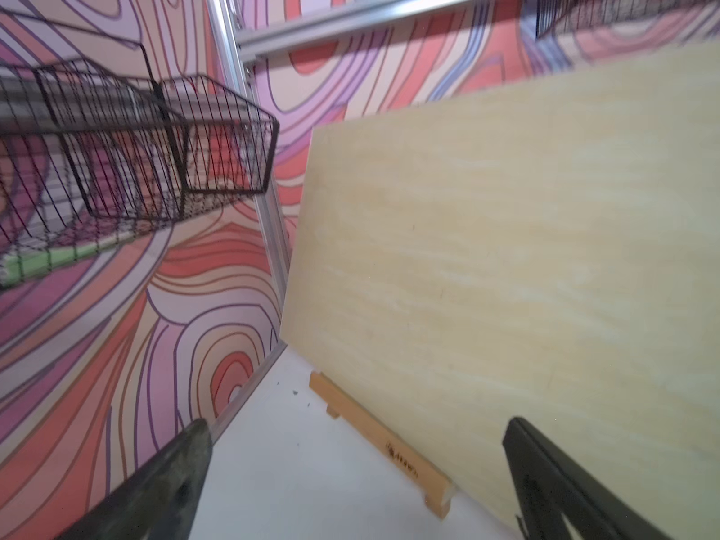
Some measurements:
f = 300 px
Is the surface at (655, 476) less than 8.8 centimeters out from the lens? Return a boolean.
false
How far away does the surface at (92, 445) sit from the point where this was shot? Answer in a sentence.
The distance between the lens and the surface at (92, 445) is 31.0 centimeters.
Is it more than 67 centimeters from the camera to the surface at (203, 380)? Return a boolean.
false
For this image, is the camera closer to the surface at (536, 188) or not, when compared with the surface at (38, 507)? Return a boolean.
true
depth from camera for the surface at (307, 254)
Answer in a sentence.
Measured from the camera, the surface at (307, 254) is 41.8 centimeters away.
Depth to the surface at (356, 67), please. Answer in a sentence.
Relative to the camera, the surface at (356, 67) sits at a depth of 47.4 centimeters.
